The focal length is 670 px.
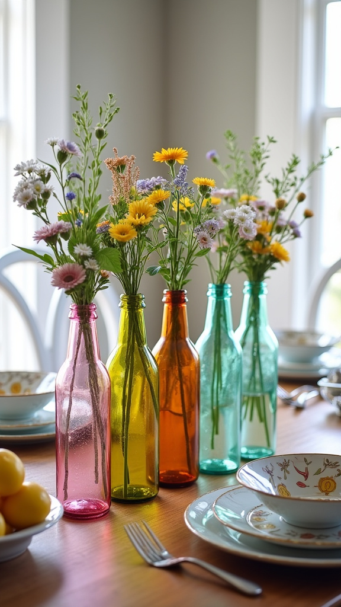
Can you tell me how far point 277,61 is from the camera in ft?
9.32

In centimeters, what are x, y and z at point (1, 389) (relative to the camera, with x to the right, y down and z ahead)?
(-32, 16, 127)

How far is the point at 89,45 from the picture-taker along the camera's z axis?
9.08ft

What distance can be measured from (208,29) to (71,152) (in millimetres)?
2675

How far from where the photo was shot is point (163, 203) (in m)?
0.81

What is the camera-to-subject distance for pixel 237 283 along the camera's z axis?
10.2 feet

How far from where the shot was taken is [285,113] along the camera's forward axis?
2840 mm

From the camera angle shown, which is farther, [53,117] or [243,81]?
[243,81]

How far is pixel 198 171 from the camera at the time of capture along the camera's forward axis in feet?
10.7

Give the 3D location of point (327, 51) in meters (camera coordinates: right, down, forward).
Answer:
(0.69, -1.11, 2.96)

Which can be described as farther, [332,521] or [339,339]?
[339,339]

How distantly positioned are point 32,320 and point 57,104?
1192 millimetres

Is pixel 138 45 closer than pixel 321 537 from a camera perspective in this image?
No

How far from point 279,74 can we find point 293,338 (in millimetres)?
1386

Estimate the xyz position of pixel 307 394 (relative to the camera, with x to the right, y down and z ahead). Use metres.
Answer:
(0.31, 0.21, 1.52)

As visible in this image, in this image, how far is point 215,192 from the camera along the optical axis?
1123mm

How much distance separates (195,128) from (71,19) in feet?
2.75

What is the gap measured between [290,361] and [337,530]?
1.15m

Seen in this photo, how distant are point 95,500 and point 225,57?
2724 millimetres

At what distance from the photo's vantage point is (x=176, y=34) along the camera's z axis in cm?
327

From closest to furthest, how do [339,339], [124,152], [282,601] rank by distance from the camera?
[282,601] → [339,339] → [124,152]

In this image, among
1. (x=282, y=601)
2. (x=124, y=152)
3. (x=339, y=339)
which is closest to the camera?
(x=282, y=601)

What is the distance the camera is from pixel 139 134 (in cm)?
317
